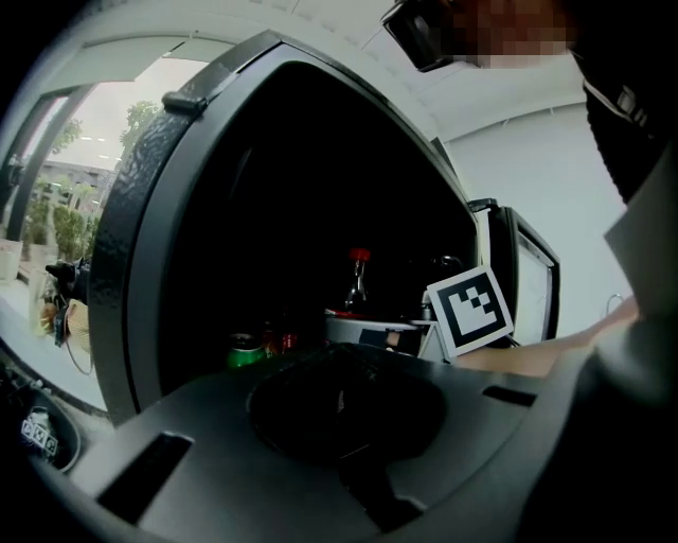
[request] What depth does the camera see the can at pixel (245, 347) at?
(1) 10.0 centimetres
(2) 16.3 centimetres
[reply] 2
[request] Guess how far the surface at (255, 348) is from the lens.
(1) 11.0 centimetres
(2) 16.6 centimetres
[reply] 2
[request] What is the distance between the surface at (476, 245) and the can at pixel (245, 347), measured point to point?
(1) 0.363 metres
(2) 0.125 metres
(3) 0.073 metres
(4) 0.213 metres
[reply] 1
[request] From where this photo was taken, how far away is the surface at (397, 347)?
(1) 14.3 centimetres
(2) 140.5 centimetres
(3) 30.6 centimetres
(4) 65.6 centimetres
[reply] 1
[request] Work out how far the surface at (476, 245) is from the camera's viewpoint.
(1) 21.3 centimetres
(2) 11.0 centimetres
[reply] 1
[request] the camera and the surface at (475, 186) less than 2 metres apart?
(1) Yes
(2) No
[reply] 1
